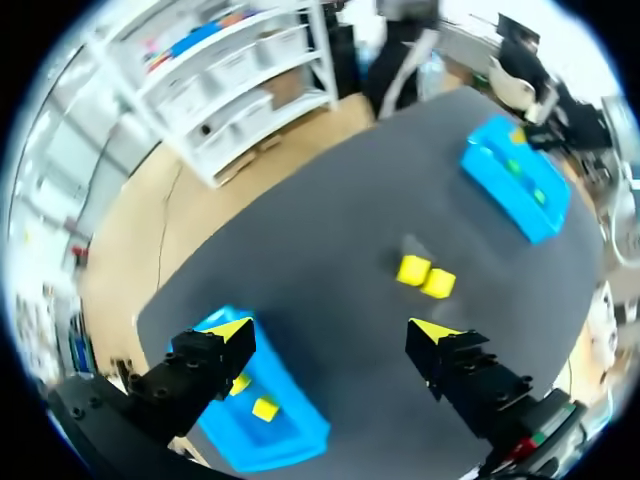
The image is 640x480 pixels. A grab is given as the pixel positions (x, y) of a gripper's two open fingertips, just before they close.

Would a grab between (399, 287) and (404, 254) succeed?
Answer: Yes

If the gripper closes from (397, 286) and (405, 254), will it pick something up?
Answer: Yes

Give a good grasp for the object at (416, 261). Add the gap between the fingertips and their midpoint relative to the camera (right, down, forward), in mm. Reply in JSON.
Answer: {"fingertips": [[398, 298], [420, 247]], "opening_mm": 82, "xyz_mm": [114, 39, 280]}

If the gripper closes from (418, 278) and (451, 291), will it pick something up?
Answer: No

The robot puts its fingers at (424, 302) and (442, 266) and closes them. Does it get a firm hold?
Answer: Yes

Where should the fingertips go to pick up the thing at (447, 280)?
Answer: [[427, 305], [442, 265]]

